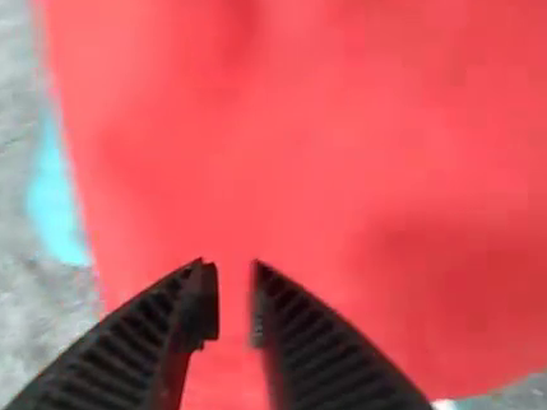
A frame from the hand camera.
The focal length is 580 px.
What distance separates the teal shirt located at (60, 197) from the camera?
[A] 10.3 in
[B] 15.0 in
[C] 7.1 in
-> C
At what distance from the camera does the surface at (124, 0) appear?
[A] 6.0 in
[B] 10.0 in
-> A
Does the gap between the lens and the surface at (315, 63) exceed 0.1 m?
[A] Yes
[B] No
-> A
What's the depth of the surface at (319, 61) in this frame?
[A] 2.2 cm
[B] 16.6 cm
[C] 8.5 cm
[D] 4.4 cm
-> B
